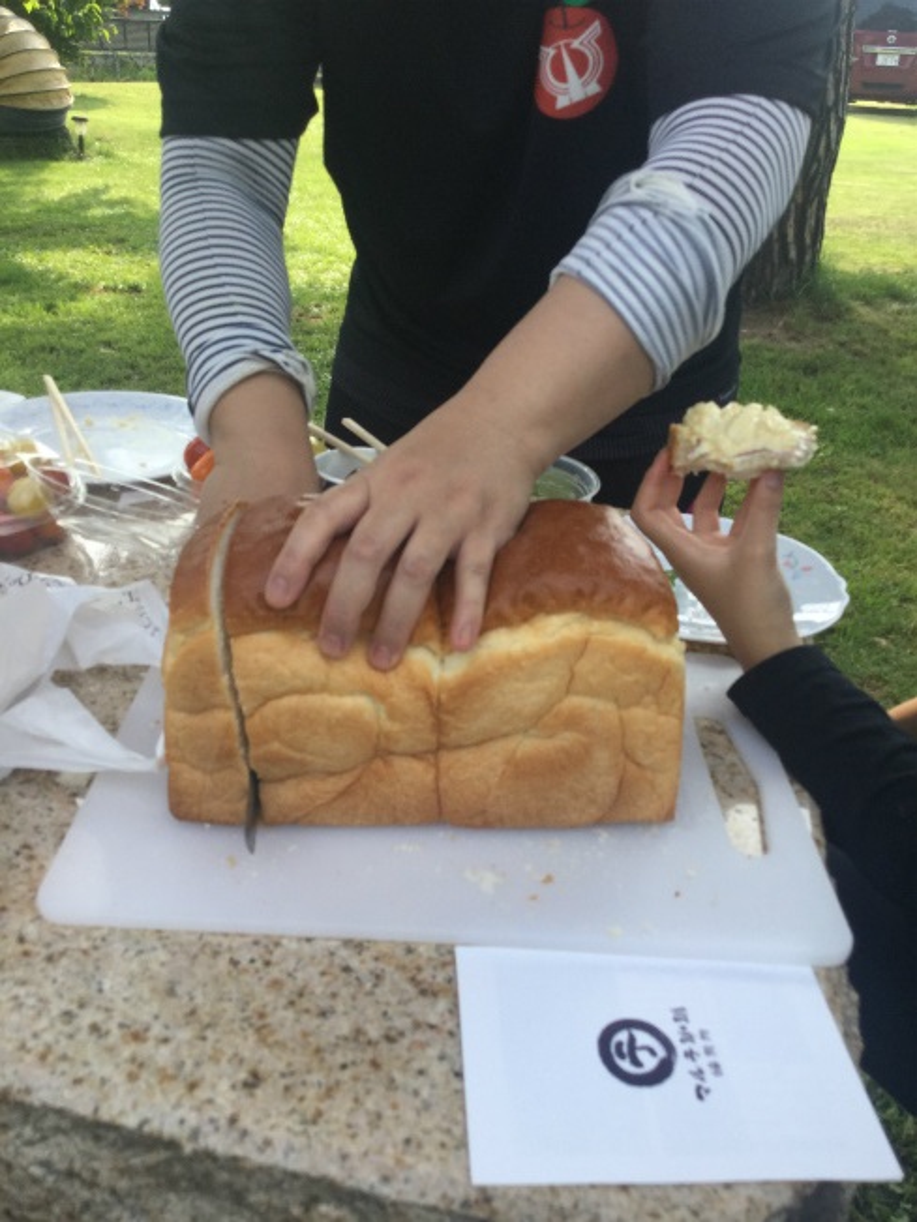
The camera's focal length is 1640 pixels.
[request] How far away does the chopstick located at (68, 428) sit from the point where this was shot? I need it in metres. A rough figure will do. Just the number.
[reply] 1.13
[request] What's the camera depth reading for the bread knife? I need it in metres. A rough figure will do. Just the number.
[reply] 0.80
